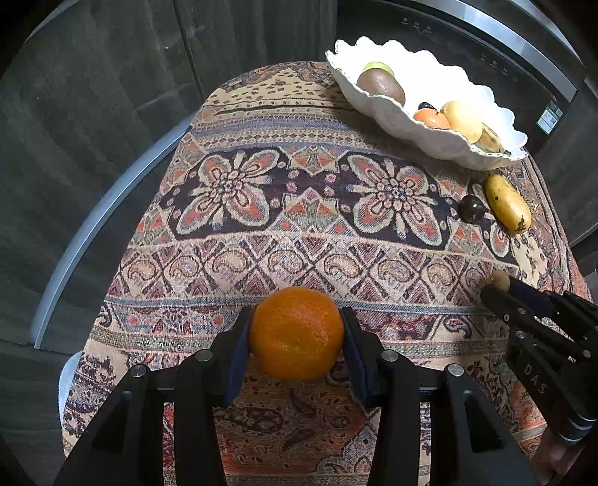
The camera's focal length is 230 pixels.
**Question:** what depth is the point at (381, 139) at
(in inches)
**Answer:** About 8.6 inches.

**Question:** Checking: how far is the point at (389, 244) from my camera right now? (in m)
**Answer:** About 0.168 meters.

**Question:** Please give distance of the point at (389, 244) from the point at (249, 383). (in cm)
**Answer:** About 14.3 centimeters.

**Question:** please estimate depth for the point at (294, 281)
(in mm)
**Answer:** About 158 millimeters.

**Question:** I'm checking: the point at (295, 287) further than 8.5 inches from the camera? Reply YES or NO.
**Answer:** NO.

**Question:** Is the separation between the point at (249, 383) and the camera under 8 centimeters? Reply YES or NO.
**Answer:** NO.

